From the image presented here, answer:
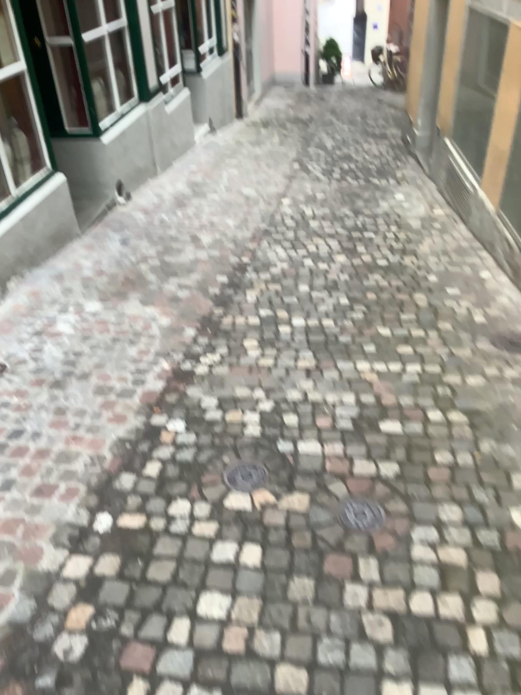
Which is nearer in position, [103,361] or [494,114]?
[103,361]

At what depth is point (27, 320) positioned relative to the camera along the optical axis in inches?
137

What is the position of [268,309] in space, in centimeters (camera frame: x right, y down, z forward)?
(6, -20, 369)

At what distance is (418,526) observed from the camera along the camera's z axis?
82.1 inches

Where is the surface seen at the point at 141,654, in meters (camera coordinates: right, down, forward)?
(-0.35, 0.94, 1.73)

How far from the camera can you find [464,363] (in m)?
3.11

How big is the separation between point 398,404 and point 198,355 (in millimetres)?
1113

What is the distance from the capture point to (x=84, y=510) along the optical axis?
219 centimetres

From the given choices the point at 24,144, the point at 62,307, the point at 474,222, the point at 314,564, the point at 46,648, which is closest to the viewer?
the point at 46,648

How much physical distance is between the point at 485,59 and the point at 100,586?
4.63 metres

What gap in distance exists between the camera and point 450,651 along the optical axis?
1.68 m

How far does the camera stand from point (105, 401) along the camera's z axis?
2.79 meters

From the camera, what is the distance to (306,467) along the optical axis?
2.42m

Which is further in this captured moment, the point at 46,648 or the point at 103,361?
the point at 103,361

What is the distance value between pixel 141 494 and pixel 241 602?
667 millimetres

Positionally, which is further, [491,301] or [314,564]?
[491,301]

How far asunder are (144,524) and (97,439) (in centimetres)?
56

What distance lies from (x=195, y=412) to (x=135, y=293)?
58.2 inches

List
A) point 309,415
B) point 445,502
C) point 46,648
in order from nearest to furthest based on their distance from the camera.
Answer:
point 46,648 → point 445,502 → point 309,415

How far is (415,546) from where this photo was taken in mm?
2012

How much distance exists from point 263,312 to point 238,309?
17 centimetres

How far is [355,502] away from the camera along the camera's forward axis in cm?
220

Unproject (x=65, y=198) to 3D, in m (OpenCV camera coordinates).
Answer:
(-1.56, -1.13, 4.62)
